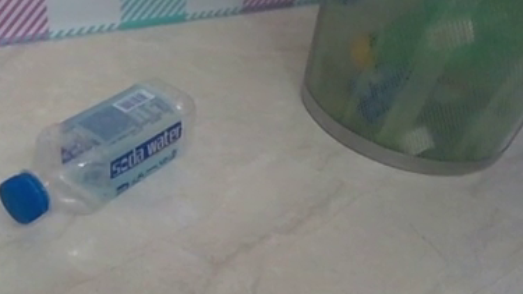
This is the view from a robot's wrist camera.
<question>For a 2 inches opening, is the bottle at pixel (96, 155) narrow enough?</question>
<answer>no</answer>
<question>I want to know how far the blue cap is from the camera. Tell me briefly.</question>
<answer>Around 14.0 inches.</answer>
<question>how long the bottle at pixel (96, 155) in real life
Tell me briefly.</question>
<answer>Maybe 6.4 inches.</answer>
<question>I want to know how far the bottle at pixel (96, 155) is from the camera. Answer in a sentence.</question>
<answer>Its depth is about 14.7 inches.</answer>
